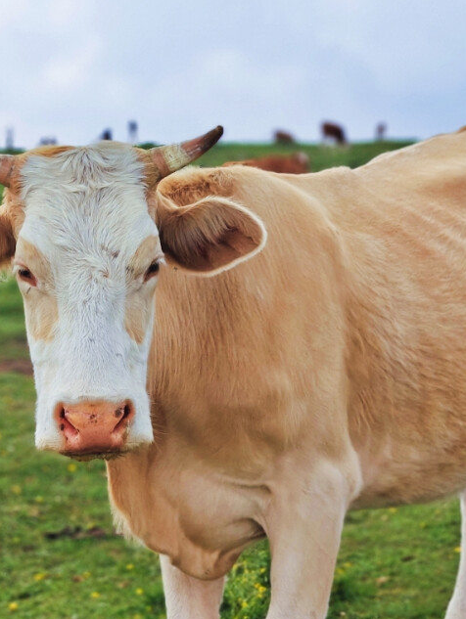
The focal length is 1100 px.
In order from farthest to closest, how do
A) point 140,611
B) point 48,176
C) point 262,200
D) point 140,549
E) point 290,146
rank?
1. point 290,146
2. point 140,549
3. point 140,611
4. point 262,200
5. point 48,176

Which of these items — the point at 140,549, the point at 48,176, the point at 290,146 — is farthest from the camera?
the point at 290,146

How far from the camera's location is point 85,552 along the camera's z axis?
27.6 feet

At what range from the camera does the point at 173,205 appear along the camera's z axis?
4.18 metres

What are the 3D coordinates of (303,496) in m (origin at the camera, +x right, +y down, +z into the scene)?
(0.29, 0.76, 4.44)

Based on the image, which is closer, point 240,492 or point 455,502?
point 240,492

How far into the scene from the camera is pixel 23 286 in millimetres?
3922

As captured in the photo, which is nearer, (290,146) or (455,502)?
(455,502)

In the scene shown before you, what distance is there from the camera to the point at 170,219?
4.09 meters

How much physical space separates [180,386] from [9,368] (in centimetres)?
1127

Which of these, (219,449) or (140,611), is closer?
(219,449)

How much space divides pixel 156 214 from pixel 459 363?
1.97 m

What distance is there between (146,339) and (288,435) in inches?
33.4

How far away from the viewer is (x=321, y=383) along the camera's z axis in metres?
4.57

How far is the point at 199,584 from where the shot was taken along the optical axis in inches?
194

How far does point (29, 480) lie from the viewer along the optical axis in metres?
10.2

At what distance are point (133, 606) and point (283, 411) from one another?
3212 mm

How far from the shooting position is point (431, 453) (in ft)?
17.1

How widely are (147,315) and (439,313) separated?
74.5 inches

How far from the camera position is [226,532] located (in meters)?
4.59

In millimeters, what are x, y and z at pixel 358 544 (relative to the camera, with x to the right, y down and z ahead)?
(960, 1795, 8351)

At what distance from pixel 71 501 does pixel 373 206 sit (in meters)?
5.22

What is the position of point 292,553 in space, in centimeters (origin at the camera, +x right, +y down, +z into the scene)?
(24, 99, 439)
